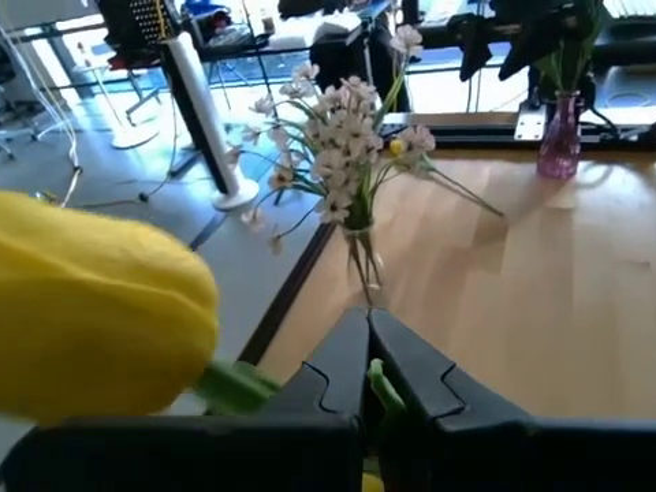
Point 253,25 or point 447,220, which one's closer?
Point 447,220.

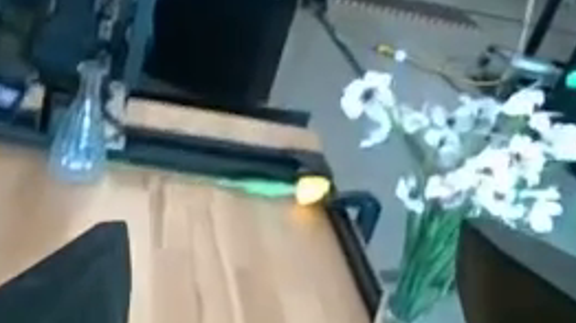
Point 225,75 or point 216,269, which one's closer?
Point 216,269.

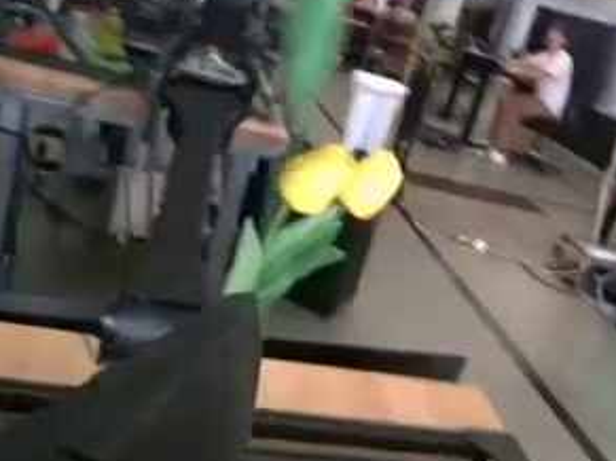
Point 454,111 or point 75,28, which one's closer?
Point 75,28.

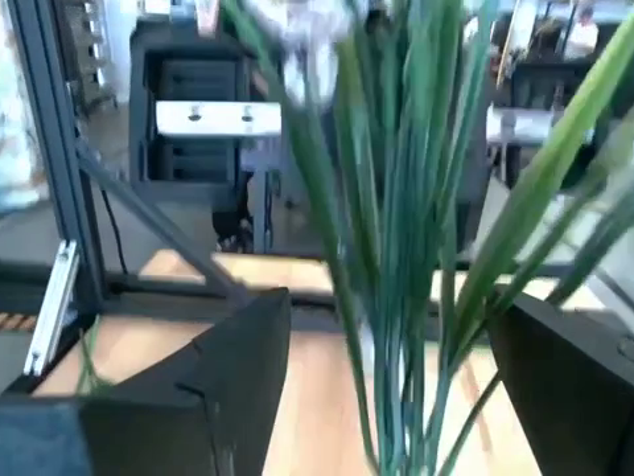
Point 54,329 or point 243,394, which one's closer?
Point 243,394.

